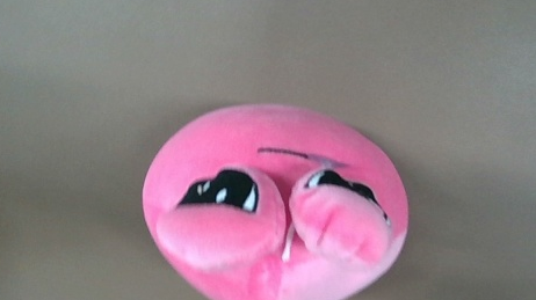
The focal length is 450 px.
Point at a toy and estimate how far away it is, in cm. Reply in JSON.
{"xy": [275, 207], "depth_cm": 21.2}
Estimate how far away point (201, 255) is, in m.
0.196
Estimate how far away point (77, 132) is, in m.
0.375
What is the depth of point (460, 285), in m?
0.413
